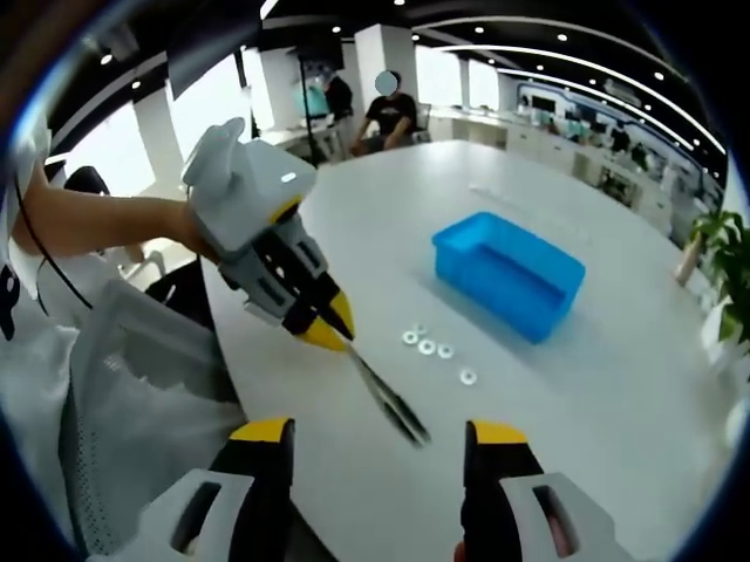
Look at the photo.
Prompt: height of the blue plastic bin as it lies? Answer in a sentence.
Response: It's 5.2 cm tall.

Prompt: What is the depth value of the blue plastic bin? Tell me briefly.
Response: 28.4 cm or so.

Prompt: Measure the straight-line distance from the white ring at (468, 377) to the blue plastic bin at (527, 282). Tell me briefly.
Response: Close to 16.6 cm.

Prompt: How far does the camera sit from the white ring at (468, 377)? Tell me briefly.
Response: Looks like 21.0 cm.

